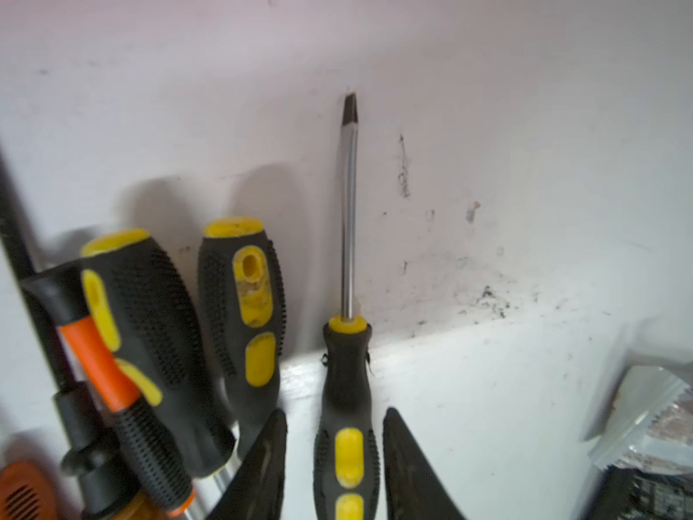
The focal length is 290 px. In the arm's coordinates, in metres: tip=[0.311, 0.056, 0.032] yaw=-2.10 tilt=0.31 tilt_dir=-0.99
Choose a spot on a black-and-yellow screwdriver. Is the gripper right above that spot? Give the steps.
Black-and-yellow screwdriver: at (346, 382)
Going straight down, the gripper lands at: (332, 424)
Offset right in the image ≈ 0.004 m
Offset up in the image ≈ 0.013 m
Image right, in the arm's axes = (cos(yaw), sin(yaw)) = (cos(-2.10), sin(-2.10)) = (-0.505, -0.863)
Image up, in the arm's axes = (-sin(yaw), cos(yaw)) = (0.863, -0.505)
Move = offset right · image right + offset up · image up = 0.004 · (-0.505, -0.863) + 0.013 · (0.863, -0.505) = (0.009, -0.010) m
Target = tip + move = (0.311, 0.056) + (0.009, -0.010) = (0.320, 0.046) m
Distance to move = √(0.009² + (-0.010)²) = 0.013 m
Lined up (within 0.02 m)? 0.013 < 0.02, so yes
